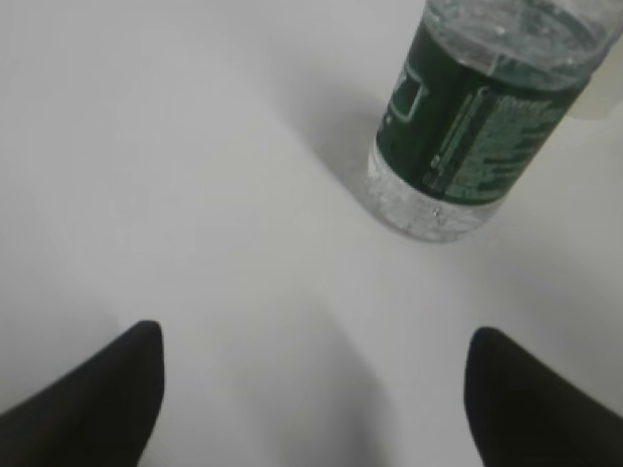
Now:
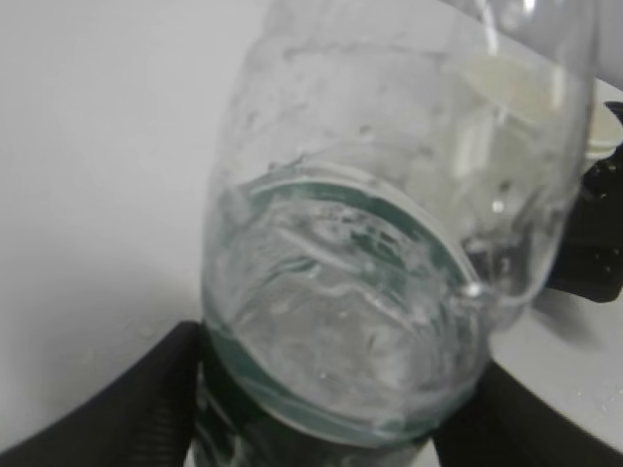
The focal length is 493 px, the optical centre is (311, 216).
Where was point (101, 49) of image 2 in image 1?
out of view
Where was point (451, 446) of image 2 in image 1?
on the gripper
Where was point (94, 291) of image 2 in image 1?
[282, 69]
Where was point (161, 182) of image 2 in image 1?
[331, 20]
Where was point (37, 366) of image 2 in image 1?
[248, 95]
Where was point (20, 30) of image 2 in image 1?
out of view
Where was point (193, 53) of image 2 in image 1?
out of view
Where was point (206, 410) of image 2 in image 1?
on the gripper
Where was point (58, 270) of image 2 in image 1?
[262, 55]
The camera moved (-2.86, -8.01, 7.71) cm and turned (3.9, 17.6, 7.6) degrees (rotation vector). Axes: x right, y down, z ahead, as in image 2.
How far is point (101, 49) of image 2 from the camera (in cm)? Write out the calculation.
In image 1: out of view, so can't triangulate
Depth by eye ≈ 30.1 cm
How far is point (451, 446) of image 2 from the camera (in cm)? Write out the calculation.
In image 1: it moves with the camera, so can't triangulate
Depth by eye ≈ 10.3 cm
